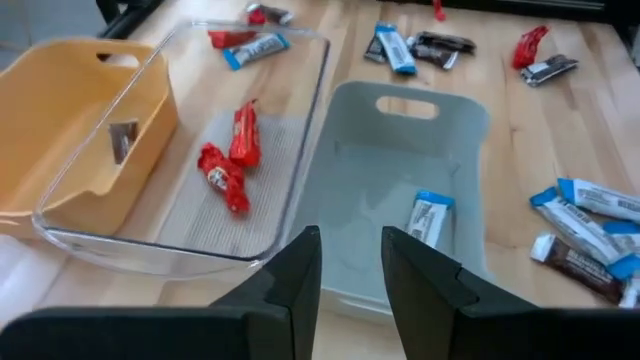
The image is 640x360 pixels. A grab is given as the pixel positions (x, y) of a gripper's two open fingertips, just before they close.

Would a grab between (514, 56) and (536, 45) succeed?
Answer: No

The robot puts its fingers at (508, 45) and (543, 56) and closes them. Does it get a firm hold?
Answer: Yes

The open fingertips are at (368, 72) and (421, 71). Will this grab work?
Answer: No

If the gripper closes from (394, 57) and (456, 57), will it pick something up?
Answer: No

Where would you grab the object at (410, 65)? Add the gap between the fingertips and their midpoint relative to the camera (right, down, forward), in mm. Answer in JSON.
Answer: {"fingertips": [[362, 52], [410, 48]], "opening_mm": 71, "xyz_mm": [90, -187, 457]}

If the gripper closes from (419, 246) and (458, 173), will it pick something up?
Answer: No

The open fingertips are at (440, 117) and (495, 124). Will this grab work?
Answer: No

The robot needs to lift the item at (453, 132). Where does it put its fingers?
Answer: [[389, 198], [492, 215]]

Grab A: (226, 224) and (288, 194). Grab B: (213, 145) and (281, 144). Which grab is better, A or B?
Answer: B

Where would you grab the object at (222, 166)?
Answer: [[217, 143], [270, 175]]

